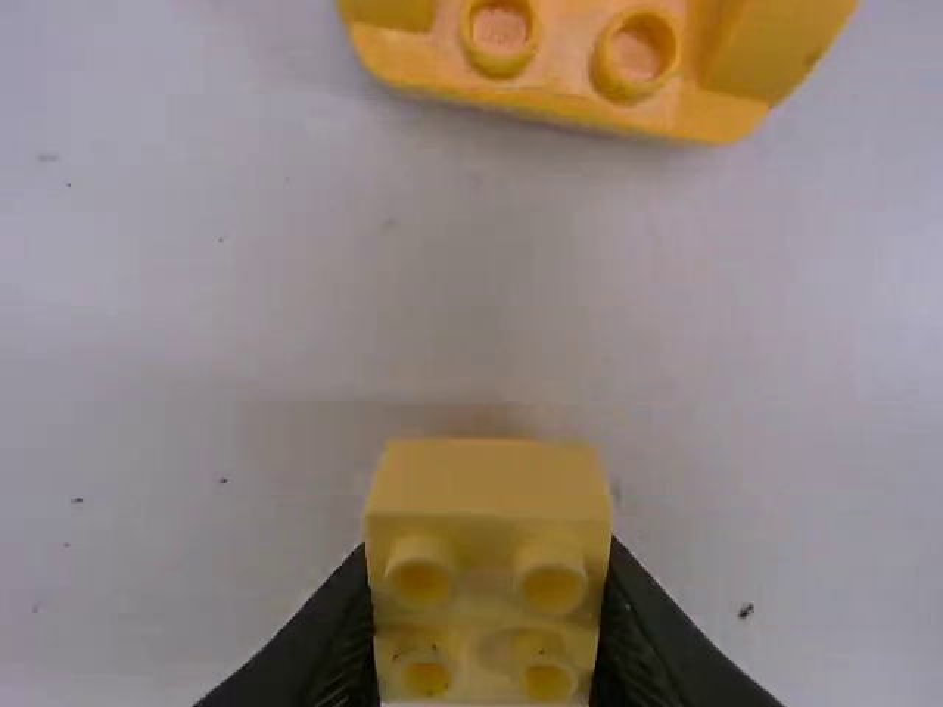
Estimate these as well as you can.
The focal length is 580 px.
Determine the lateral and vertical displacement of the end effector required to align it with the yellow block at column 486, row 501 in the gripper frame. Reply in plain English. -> Lining the jaws up with the yellow block at column 486, row 501 requires a translation of 0.0 in to the left and 0.8 in up.
